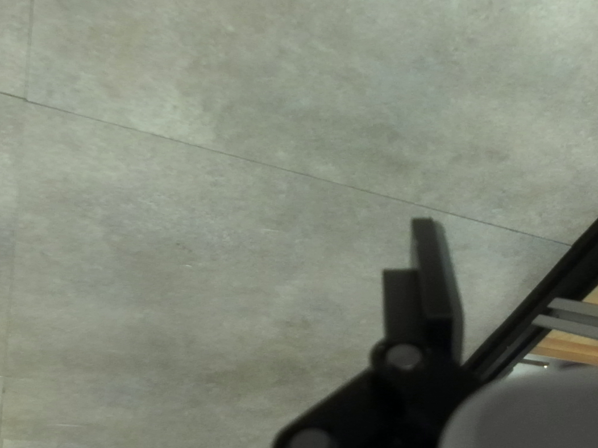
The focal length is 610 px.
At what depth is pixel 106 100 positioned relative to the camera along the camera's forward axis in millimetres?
284

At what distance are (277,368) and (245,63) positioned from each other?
23.9 centimetres

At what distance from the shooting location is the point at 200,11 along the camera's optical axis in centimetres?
25.4

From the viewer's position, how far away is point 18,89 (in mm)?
280

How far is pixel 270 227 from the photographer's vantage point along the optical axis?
1.113 ft

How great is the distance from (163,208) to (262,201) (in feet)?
0.165

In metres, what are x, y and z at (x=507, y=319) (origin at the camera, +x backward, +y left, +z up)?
(-0.403, -0.143, -0.066)

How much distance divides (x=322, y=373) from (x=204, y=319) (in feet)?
0.330

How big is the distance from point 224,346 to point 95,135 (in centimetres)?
17.6

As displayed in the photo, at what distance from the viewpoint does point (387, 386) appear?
101mm

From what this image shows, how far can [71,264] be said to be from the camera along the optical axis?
358 mm

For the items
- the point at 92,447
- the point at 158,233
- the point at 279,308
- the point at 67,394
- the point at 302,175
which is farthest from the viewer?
the point at 92,447

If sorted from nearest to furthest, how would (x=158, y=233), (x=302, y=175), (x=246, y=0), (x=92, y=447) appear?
(x=246, y=0) < (x=302, y=175) < (x=158, y=233) < (x=92, y=447)

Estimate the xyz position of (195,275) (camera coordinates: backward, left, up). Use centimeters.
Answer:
(-36.7, 5.8, -3.0)

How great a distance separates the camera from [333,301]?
1.266ft

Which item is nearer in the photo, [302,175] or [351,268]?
[302,175]

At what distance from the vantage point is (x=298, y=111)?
0.287 meters

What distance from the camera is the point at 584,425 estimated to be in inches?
2.78

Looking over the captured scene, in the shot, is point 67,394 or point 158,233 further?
point 67,394

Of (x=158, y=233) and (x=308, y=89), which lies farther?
(x=158, y=233)

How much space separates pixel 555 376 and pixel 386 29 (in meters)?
0.207

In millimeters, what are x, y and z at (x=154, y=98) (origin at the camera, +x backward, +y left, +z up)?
(-283, 62, 55)

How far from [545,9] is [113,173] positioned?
0.700 ft
